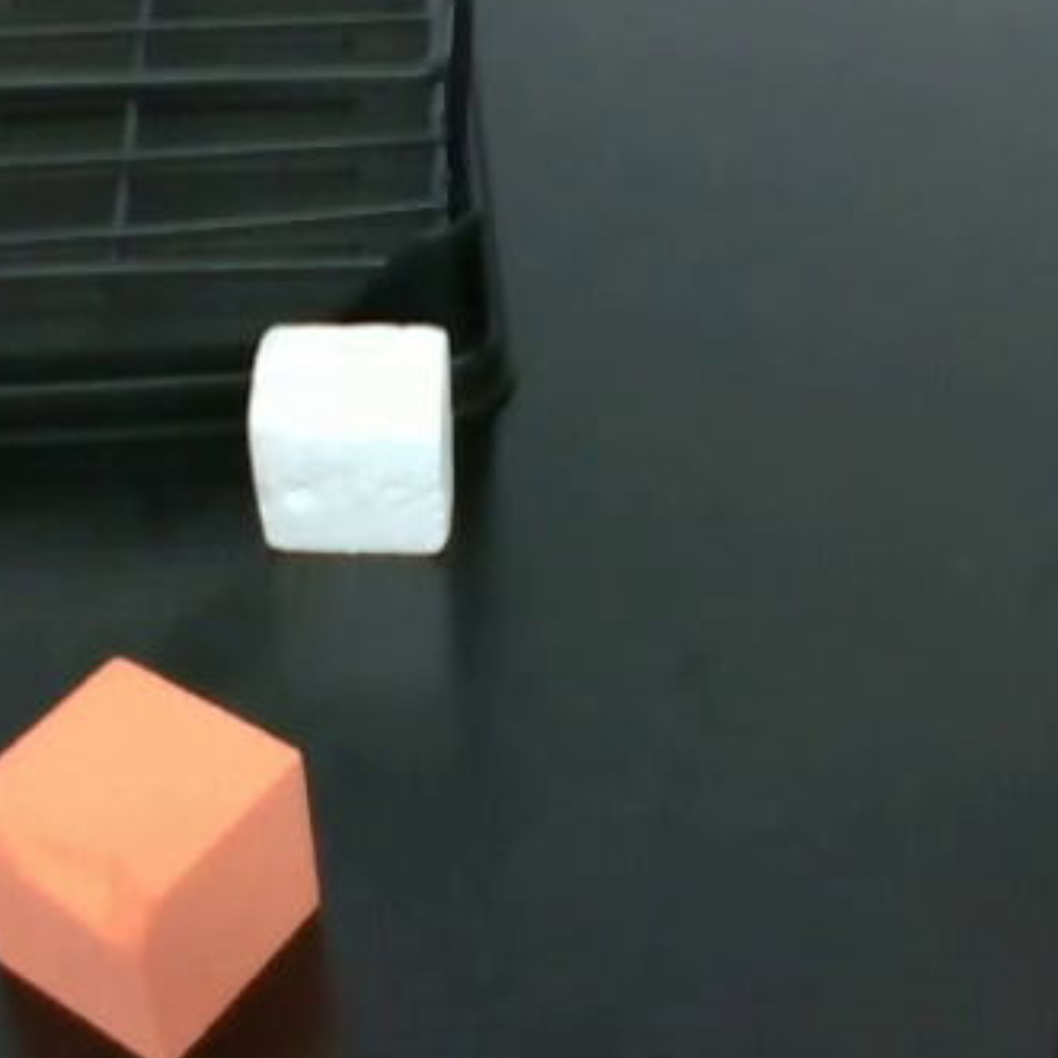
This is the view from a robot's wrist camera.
**Question:** how wide the white cube is? No need to be exact.
**Answer:** From the image, the width of the white cube is estimated at 4cm.

**Question:** depth of the white cube
No need to be exact.
**Answer:** From the look of it, the white cube is 37cm from the camera.

